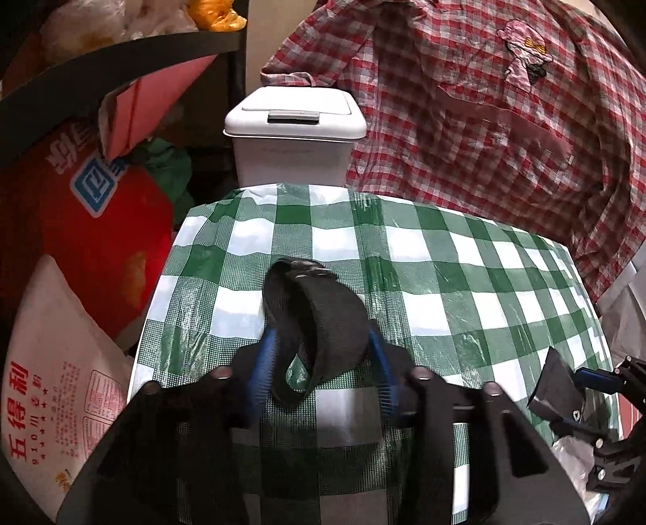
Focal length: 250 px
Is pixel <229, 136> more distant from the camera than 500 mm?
no
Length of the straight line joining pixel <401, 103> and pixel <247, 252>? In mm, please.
477 mm
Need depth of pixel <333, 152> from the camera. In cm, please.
30.7 cm
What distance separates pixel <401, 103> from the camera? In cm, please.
42.8 cm
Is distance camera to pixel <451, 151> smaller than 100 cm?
yes
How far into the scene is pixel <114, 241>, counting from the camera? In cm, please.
20.2 cm
